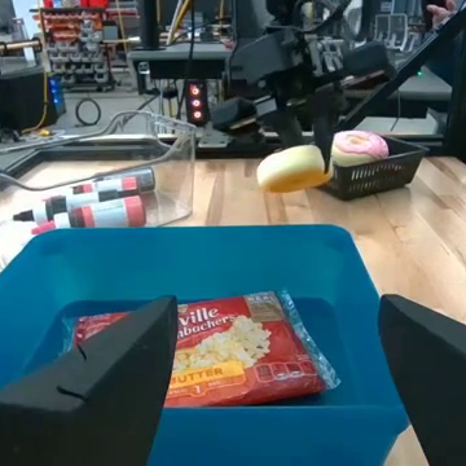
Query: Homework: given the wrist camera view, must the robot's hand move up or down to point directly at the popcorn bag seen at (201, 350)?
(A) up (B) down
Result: (B)
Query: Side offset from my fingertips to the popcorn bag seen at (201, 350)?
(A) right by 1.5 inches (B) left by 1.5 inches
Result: (B)
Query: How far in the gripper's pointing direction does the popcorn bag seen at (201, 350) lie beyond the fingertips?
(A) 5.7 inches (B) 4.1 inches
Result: (A)
